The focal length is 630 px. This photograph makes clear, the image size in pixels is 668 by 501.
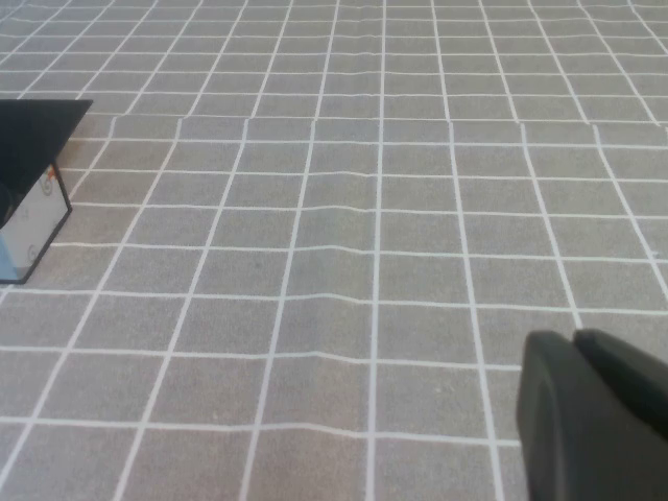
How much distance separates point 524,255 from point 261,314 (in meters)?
0.151

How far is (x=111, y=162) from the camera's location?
0.428m

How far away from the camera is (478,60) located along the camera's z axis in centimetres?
56.0

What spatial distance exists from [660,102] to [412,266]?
0.290 m

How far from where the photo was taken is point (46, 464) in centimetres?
25.2

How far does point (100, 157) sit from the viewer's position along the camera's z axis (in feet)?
1.419

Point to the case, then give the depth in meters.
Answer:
(31, 204), 0.339 meters

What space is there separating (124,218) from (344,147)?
0.520 feet

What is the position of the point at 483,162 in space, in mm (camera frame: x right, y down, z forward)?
(108, -65, 428)

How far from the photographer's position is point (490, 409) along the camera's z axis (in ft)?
0.891

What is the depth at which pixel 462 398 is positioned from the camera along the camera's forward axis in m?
0.276

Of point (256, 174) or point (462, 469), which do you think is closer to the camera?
point (462, 469)

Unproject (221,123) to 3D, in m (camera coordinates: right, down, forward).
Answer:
(-0.077, -0.100, 0.470)

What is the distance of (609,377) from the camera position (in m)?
0.090

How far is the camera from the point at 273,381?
0.283 metres

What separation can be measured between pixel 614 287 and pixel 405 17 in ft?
1.354

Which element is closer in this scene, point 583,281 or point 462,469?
point 462,469

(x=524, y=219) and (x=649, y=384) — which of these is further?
(x=524, y=219)
